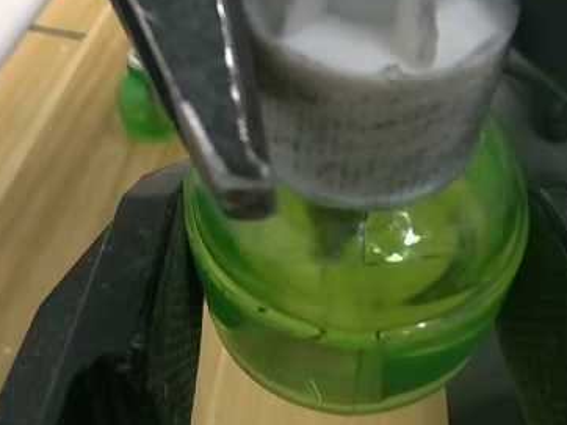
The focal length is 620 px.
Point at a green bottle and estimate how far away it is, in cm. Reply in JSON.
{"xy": [356, 295], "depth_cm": 6.2}
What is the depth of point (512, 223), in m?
0.070
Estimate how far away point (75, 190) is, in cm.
34.4
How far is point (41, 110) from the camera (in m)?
0.393
